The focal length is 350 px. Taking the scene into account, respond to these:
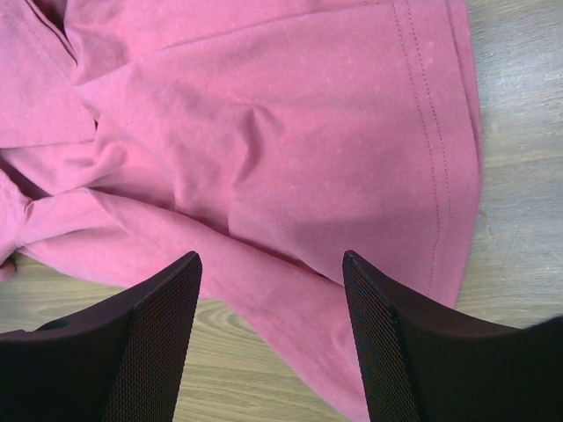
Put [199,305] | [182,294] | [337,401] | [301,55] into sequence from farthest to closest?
1. [199,305]
2. [337,401]
3. [301,55]
4. [182,294]

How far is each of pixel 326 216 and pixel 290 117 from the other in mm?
63

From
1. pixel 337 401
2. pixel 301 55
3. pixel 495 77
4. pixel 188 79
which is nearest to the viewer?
pixel 495 77

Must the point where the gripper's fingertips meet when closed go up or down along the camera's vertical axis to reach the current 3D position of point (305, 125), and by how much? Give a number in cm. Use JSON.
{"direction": "up", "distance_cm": 7.1}

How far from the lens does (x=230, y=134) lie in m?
0.211

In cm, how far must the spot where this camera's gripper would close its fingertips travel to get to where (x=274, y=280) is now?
7.8

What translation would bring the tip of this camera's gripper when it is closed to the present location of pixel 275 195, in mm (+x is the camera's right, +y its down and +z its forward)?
(1, -30, 62)

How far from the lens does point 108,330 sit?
73mm

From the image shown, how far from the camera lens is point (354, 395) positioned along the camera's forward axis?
229mm

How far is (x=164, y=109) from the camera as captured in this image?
0.703 ft

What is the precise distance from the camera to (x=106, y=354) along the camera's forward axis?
0.072 m

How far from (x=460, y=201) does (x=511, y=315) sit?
0.066 m

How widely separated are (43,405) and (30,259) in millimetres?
375

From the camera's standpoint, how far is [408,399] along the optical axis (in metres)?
0.073

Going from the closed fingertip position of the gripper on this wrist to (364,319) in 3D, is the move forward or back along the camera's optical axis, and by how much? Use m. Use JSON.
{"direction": "back", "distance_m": 0.037}

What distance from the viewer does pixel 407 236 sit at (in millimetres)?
191

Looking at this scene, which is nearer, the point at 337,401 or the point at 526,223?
the point at 526,223

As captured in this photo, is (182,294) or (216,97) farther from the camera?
(216,97)

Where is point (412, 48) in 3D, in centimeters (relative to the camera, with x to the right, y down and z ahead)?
(6.4, -8.1, 17.0)

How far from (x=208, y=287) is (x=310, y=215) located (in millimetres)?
87

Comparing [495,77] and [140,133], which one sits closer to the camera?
[495,77]

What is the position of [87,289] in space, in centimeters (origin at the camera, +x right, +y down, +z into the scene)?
(-18.8, 7.4, 32.8)

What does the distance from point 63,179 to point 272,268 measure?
19.5cm

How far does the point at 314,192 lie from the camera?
206 millimetres

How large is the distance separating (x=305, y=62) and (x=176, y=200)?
121 mm

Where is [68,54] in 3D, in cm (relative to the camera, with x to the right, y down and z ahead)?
(-15.2, -11.1, 24.1)

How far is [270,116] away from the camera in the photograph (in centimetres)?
21.0
